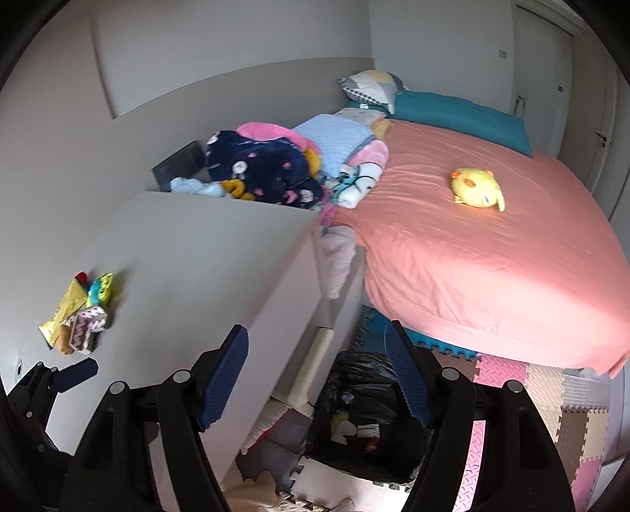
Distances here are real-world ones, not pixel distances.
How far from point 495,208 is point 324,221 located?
0.656m

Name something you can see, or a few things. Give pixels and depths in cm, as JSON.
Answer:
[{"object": "bin", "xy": [366, 418], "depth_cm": 72.1}]

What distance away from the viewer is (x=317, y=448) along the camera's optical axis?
21.52 inches

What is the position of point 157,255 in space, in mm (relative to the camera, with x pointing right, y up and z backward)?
(-237, 16, -303)

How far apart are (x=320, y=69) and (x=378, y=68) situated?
1.469 m

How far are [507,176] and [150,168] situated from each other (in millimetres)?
1443

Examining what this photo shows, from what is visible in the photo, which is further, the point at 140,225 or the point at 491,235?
the point at 491,235

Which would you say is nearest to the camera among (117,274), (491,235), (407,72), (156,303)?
(156,303)

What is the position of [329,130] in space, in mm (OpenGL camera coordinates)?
(50, 530, -835)

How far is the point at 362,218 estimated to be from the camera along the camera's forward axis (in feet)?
2.344

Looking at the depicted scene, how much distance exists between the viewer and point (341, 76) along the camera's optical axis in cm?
129.2

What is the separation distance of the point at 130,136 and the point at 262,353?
0.584m

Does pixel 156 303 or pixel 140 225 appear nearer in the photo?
pixel 156 303

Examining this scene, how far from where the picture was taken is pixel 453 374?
0.072 meters

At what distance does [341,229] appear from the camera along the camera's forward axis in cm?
68.9

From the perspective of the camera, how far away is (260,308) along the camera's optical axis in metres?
0.243

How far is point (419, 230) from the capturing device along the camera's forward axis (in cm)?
67.0

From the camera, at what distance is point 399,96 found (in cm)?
134.0
